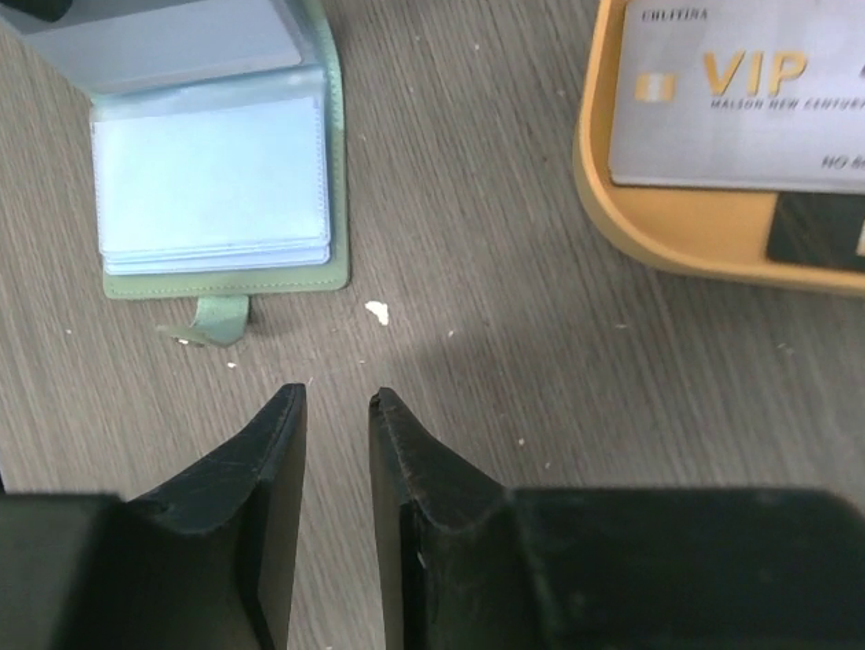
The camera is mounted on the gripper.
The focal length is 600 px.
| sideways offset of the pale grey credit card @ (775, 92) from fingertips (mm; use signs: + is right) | 127 |
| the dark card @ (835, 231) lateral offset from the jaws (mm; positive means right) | 145 |
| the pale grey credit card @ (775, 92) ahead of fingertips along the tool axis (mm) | 78 |
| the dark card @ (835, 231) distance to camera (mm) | 170 |
